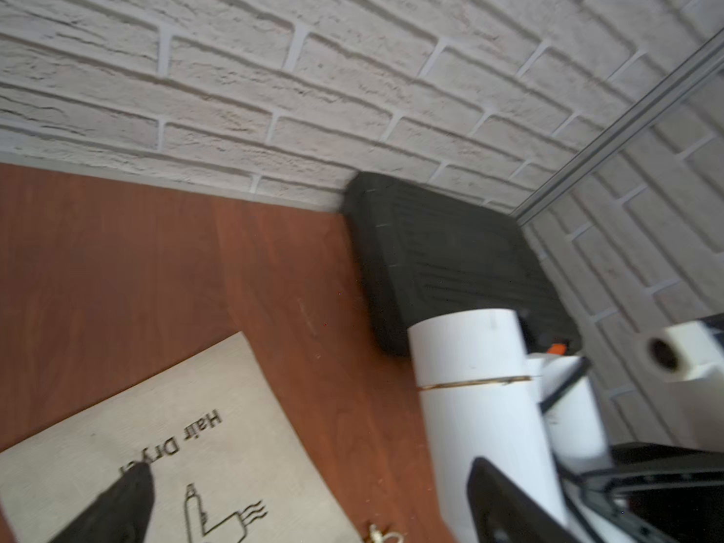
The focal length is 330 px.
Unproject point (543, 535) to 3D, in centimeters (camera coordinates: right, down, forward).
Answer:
(3.6, 5.0, 7.0)

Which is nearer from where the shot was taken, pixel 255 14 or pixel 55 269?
pixel 55 269

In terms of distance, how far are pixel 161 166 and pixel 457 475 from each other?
1.527 feet

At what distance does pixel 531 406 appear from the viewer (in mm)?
201

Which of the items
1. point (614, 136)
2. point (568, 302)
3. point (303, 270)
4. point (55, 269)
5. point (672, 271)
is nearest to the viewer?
point (55, 269)

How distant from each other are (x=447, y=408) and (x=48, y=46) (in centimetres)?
46.3

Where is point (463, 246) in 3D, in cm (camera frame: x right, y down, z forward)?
(15.7, -3.5, 55.7)

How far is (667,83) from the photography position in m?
0.621

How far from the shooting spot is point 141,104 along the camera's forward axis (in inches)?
13.97

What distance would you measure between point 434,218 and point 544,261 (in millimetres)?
355

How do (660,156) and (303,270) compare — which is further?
(660,156)

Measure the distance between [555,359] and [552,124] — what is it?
0.507 m

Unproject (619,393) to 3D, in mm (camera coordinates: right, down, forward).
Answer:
(459, 208, 665)

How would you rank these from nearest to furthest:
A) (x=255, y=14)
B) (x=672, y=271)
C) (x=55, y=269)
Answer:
(x=55, y=269) < (x=255, y=14) < (x=672, y=271)

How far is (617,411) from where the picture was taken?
0.666 metres

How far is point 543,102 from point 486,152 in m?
0.097

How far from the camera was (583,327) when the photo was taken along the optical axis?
2.350ft

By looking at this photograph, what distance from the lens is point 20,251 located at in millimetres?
276

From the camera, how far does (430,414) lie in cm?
21.0

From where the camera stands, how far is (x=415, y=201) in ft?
1.836

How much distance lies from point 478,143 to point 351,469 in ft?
1.672

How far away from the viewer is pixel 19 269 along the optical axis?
268 mm

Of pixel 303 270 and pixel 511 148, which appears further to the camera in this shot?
pixel 511 148
